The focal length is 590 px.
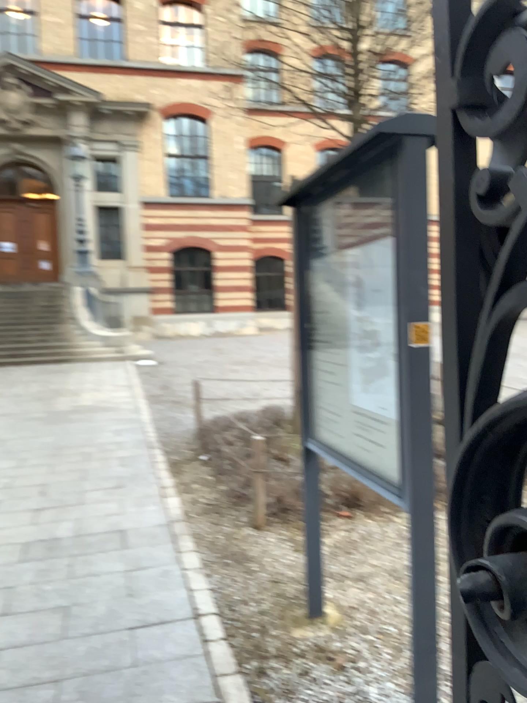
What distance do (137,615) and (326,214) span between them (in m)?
2.04

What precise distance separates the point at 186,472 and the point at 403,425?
335 cm

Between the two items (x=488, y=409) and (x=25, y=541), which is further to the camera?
(x=25, y=541)

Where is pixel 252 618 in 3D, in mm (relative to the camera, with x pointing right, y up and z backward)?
(-46, -1289, -2773)

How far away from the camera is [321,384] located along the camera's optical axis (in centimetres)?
256

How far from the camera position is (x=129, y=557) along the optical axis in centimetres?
342

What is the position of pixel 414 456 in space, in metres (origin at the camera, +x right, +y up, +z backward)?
(0.46, -0.34, -1.77)

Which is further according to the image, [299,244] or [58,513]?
[58,513]

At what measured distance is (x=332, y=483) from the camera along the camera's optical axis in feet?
14.7

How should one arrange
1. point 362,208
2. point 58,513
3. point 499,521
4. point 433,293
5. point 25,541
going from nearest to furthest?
point 499,521
point 433,293
point 362,208
point 25,541
point 58,513

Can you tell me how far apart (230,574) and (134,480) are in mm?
1712

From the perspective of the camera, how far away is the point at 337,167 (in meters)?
2.22

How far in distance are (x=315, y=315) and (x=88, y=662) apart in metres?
1.74

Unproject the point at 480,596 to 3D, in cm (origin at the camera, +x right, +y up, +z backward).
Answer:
(16, -19, -44)

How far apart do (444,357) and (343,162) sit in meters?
1.80

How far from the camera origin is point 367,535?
363 centimetres

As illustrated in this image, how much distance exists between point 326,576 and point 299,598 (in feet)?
0.88

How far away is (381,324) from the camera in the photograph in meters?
1.98

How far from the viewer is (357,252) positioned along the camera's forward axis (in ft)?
7.08

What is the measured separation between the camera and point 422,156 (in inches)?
65.8

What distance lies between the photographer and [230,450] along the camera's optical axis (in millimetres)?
4902

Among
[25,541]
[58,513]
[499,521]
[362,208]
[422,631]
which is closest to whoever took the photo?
[499,521]

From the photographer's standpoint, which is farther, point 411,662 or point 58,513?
point 58,513
